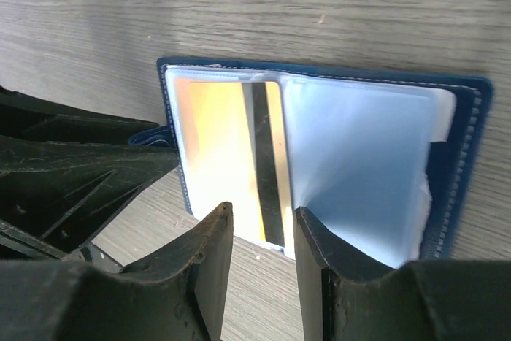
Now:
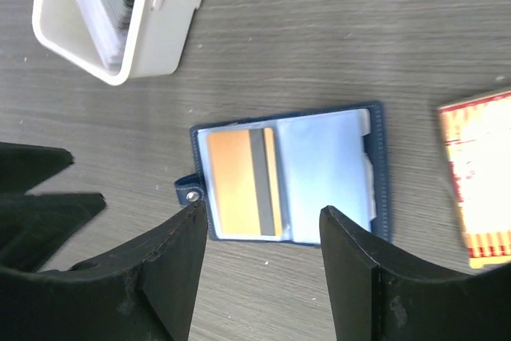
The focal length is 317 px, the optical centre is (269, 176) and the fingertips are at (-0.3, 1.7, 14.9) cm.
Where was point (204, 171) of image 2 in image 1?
[174, 127]
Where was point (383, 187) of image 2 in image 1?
[449, 206]
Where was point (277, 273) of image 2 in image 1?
[271, 273]
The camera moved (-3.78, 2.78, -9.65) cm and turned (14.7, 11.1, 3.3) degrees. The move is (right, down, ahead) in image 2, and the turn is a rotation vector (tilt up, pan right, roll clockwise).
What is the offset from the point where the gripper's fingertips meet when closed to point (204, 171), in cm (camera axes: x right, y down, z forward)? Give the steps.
Match in image 1: (174, 127)
Lens distortion: small
Without the rotation = (174, 127) rotated by (-14.7, -11.1, -3.3) degrees = (102, 216)
Shift in x = 102 - 204 = -102 px
Pixels from centre = 102 - 269 = -167 px
Depth = (focal length × move right - pixels from centre × move ahead) / shift = (317 × (-3.78) - (-167) × (-9.65)) / (-102) = (-1198.26 - 1611.55) / (-102) = -2809.81 / (-102) = 27.5 cm
Right of the camera = (x - centre x) × depth / focal length = (204 - 269) × 27.5 / 317 = -5.6 cm
Down from the camera = (y - centre y) × depth / focal length = (171 - 176) × 27.5 / 317 = -0.4 cm
From the fingertips = (right, down, depth) - fingertips = (-5.6, -0.4, 27.5) - (-0.3, 1.7, 14.9) = (-5.3, -2.1, 12.6) cm
Between the fingers? no
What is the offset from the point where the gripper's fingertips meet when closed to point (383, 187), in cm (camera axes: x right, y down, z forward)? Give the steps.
Match in image 1: (449, 206)
Lens distortion: small
Without the rotation = (449, 206) rotated by (-14.7, -11.1, -3.3) degrees = (385, 277)
Shift in y = 277 - 187 = 90 px
Pixels from centre = 277 - 176 = 101 px
Depth = (focal length × move down - pixels from centre × move ahead) / shift = (317 × 2.78 - 101 × (-9.65)) / 90 = (881.26 - (-974.65)) / 90 = 1855.91 / 90 = 20.6 cm
Right of the camera = (x - centre x) × depth / focal length = (383 - 269) × 20.6 / 317 = 7.4 cm
Down from the camera = (y - centre y) × depth / focal length = (187 - 176) × 20.6 / 317 = 0.7 cm
From the fingertips = (right, down, depth) - fingertips = (7.4, 0.7, 20.6) - (-0.3, 1.7, 14.9) = (7.7, -1.0, 5.7) cm
Between the fingers? no
